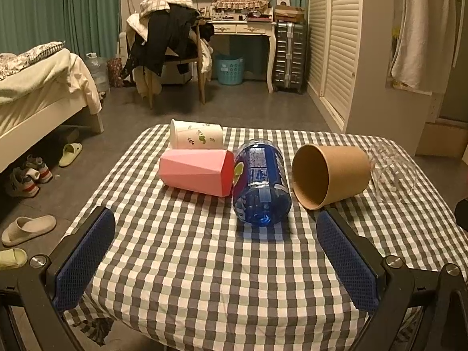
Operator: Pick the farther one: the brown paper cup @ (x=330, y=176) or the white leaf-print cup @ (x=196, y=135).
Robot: That's the white leaf-print cup.
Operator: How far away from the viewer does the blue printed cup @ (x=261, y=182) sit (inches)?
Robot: The blue printed cup @ (x=261, y=182) sits about 10 in away.
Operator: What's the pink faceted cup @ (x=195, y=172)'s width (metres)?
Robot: Best guess: 0.06 m.
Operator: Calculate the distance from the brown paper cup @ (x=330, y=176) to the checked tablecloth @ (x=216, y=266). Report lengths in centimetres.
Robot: It's about 17 cm.
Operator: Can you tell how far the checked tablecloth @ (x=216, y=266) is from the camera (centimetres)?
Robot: It's 23 cm away.
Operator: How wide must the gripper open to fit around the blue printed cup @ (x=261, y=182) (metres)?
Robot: Roughly 0.06 m.
